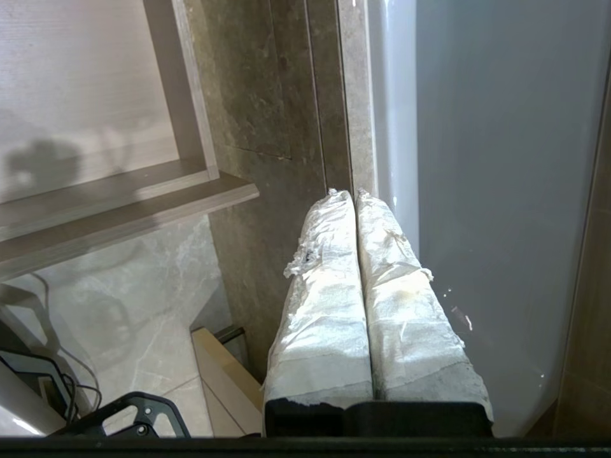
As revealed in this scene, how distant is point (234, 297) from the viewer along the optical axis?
3.697ft

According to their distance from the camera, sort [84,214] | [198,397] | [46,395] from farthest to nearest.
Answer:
[198,397]
[46,395]
[84,214]

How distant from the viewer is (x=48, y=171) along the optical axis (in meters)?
0.631

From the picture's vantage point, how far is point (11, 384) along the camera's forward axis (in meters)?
0.688

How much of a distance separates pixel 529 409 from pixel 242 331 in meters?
0.871

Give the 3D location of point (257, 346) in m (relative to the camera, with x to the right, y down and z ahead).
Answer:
(-0.129, 0.316, 1.107)

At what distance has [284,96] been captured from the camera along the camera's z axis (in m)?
0.620

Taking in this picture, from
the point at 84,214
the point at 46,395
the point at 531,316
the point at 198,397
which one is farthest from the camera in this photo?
the point at 198,397

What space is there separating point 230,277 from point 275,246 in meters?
0.339

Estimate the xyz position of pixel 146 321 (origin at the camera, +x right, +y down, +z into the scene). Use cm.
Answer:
(-40.7, 23.6, 105.4)

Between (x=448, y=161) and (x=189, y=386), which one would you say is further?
(x=189, y=386)

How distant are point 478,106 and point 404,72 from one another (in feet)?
0.628

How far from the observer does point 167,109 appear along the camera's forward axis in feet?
2.344

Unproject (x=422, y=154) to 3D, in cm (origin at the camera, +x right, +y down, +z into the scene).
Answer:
(17.0, -10.8, 59.0)

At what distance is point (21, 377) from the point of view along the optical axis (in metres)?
0.709

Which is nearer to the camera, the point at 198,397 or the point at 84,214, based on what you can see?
the point at 84,214

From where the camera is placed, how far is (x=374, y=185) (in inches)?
22.78

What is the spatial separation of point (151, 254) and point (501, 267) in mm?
810

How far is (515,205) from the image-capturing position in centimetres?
81.2

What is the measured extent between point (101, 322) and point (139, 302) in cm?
9.3

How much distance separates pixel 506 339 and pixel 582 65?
2.078 ft

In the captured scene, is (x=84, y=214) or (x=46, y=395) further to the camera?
(x=46, y=395)

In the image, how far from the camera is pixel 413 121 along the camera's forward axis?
0.559m
